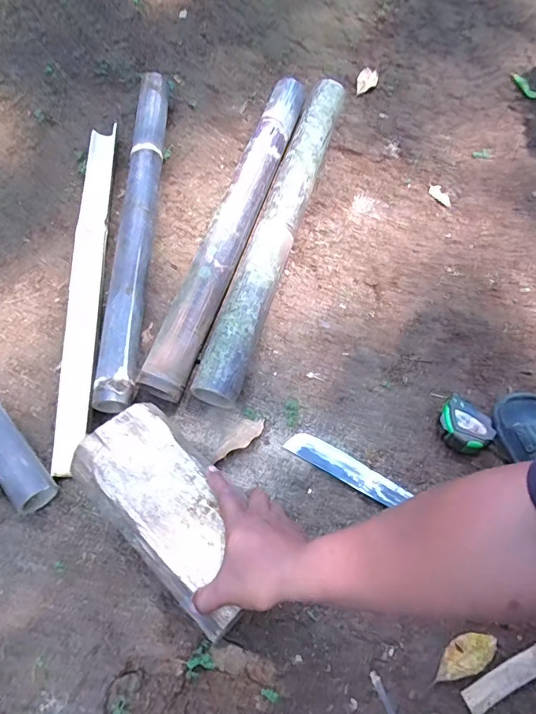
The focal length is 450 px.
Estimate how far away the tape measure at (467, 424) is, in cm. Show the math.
Opposite edges: (441, 408), (492, 442)
Real size ≈ 9.0 cm
Size in the image = sqrt((492 - 441)^2 + (442 - 408)^2) = 61 px
Distance = focal length * real size / size in the image = 450 * 9.0 / 61 = 66.4 cm
